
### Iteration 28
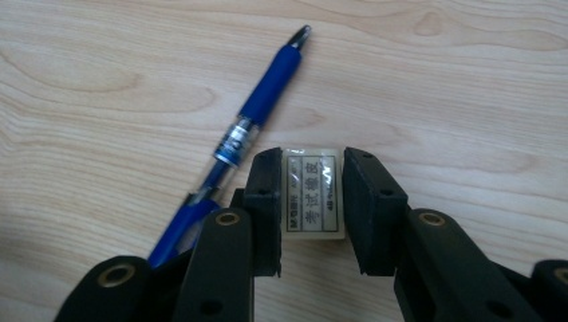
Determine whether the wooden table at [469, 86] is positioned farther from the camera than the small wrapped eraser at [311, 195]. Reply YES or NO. YES
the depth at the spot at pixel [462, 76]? 12.5 cm
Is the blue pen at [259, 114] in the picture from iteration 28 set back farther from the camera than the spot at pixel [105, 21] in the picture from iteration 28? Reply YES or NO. NO

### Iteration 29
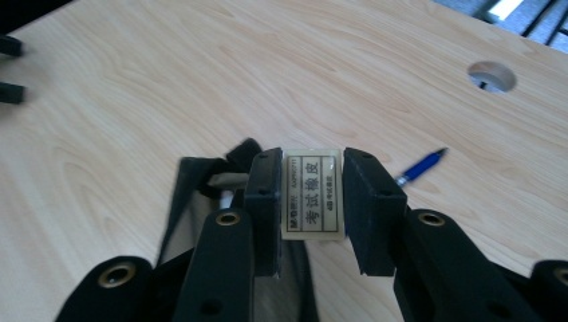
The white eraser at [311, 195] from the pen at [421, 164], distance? 20.1 cm
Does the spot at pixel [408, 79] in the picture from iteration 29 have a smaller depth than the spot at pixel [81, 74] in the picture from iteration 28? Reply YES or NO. NO

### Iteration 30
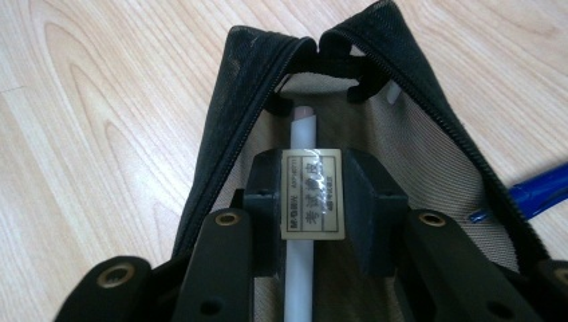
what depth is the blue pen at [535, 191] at 12.9 cm

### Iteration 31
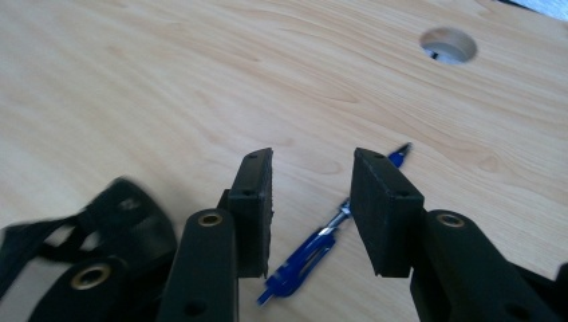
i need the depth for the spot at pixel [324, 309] 16.7 cm
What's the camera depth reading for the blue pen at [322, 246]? 17.6 cm
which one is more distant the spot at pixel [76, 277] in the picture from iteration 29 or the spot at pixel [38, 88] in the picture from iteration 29 the spot at pixel [38, 88] in the picture from iteration 29
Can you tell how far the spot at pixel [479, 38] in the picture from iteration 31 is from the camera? 26.7 cm

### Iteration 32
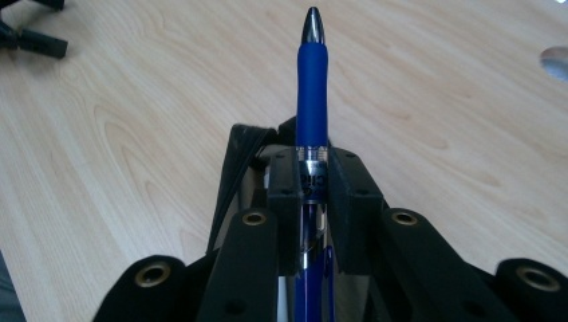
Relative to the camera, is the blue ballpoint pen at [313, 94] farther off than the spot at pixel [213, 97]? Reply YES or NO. NO
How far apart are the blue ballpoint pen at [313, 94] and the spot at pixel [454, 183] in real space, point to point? 18.9 cm
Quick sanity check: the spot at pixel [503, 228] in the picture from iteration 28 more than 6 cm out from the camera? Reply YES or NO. YES

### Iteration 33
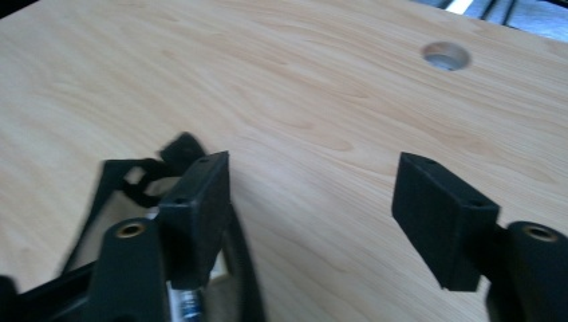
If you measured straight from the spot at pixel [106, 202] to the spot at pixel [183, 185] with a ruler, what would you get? 11.1 cm
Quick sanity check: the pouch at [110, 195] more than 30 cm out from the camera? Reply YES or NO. NO
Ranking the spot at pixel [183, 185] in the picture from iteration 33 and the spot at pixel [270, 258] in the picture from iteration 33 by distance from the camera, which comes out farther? the spot at pixel [270, 258] in the picture from iteration 33
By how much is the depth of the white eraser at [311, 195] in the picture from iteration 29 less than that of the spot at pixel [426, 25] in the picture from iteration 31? 17.6 cm
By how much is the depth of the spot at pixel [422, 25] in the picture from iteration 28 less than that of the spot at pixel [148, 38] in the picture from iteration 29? 26.4 cm
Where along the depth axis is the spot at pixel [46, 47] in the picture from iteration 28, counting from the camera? 15.8 cm
